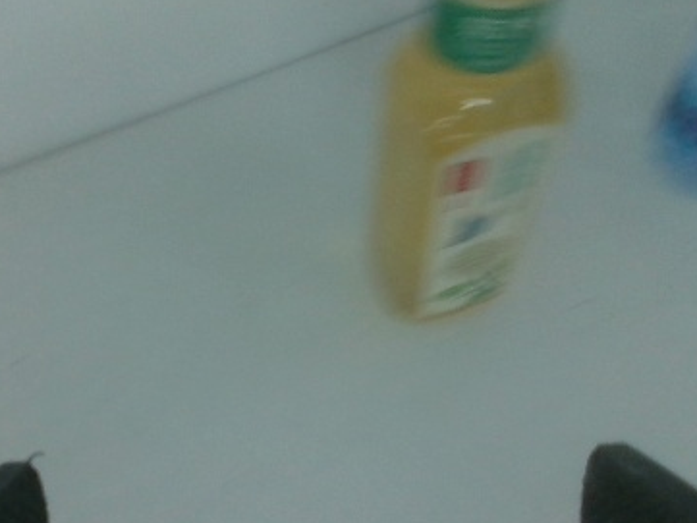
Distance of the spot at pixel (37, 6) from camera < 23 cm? no
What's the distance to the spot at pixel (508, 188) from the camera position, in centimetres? Roughly 34 cm from the viewpoint.
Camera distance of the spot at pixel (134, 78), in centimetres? 47 cm.
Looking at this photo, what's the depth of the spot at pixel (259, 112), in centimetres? Roughly 50 cm.
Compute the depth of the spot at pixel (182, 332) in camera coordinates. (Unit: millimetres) About 421 mm from the camera.
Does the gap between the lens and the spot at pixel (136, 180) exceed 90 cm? no
